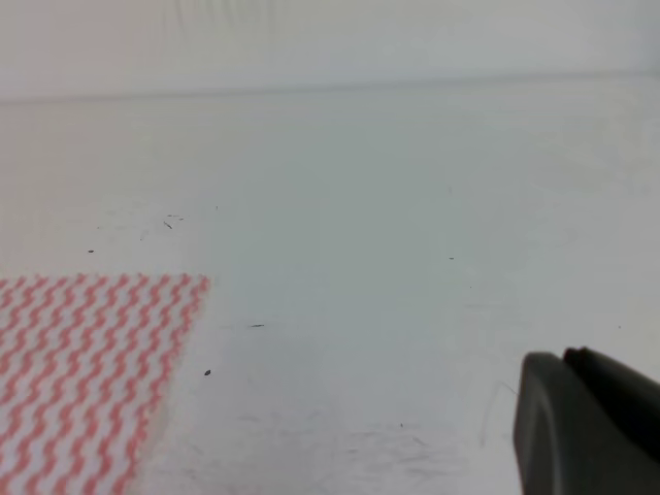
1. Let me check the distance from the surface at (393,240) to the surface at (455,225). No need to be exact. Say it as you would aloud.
Five centimetres.
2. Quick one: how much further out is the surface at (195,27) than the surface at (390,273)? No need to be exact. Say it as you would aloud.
Twenty-two centimetres.
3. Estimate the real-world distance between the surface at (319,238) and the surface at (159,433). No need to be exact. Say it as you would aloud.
Nineteen centimetres.
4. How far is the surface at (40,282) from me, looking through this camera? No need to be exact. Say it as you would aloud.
Forty-three centimetres.
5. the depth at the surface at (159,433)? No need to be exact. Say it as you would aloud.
Thirty-two centimetres.
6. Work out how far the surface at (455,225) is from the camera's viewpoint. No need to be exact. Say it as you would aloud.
Forty-six centimetres.
